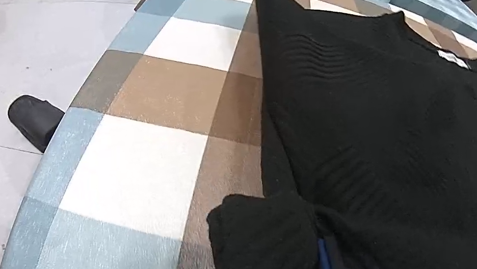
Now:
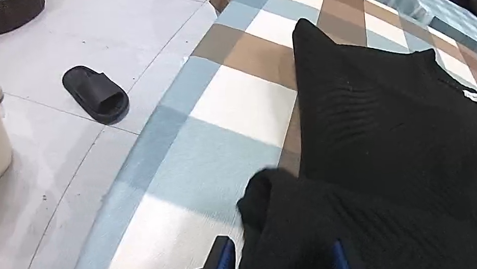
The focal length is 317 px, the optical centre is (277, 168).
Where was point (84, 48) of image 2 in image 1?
[30, 74]
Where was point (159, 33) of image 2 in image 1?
[104, 45]
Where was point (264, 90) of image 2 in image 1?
[157, 150]
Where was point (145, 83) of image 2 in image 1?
hidden
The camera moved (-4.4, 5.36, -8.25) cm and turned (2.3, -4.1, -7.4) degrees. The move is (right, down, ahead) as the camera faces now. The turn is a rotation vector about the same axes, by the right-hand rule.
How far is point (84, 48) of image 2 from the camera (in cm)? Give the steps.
In image 1: (30, 74)
Lens distortion: too large to triangulate
Depth by eye: about 106.2 cm
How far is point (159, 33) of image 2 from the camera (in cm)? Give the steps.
In image 1: (104, 45)
Lens distortion: too large to triangulate
Depth by eye: about 124.5 cm
